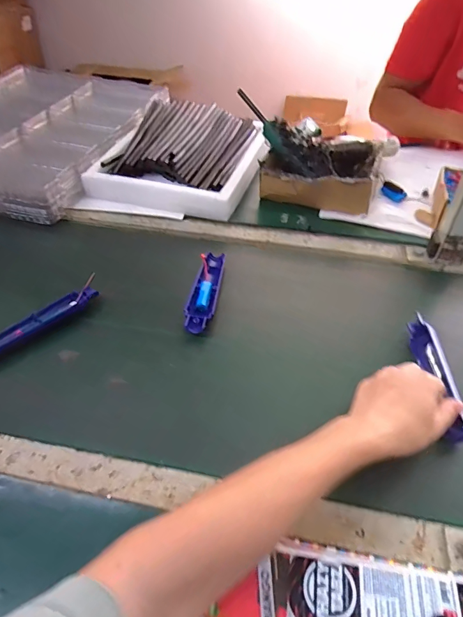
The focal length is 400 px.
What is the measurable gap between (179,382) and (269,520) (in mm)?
289

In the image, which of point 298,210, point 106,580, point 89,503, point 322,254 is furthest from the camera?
point 298,210

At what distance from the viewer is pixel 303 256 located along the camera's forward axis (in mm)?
666

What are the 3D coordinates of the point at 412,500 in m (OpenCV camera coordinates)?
(0.191, 0.202, 0.416)

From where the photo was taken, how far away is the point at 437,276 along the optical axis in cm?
66.1

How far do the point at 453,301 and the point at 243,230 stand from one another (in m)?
0.36

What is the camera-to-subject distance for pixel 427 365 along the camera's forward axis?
51.2 cm

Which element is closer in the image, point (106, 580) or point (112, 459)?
point (106, 580)

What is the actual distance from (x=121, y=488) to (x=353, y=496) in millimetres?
233

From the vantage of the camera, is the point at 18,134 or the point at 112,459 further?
the point at 18,134

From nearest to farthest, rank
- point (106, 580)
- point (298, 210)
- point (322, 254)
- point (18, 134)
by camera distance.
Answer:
point (106, 580), point (322, 254), point (298, 210), point (18, 134)

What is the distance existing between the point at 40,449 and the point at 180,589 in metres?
0.26

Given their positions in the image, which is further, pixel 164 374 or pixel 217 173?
pixel 217 173

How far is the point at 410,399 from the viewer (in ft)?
1.25

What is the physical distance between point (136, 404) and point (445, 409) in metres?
0.36

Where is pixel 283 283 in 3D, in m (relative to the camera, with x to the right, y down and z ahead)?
(0.082, -0.039, 0.628)

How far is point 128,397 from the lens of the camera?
51.8cm

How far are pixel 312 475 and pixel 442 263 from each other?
0.47 m

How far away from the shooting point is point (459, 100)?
0.95 meters

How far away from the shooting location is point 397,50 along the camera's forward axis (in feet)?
3.20

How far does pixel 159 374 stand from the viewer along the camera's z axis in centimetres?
52.9

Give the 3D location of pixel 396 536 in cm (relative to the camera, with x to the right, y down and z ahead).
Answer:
(15.2, 21.0, 36.4)

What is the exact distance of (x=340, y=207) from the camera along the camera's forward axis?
0.72m
